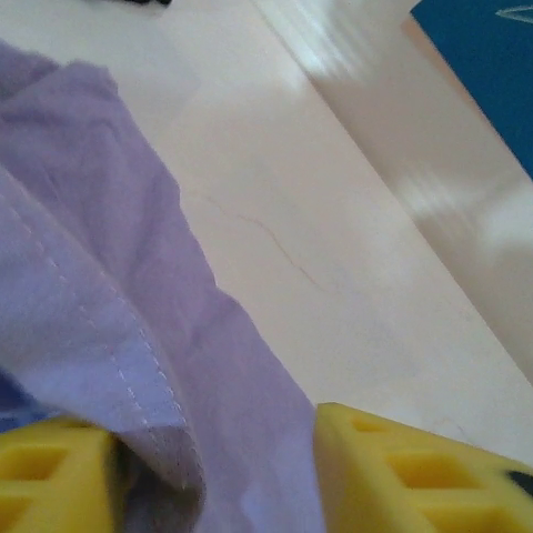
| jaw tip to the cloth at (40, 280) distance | 5 centimetres |
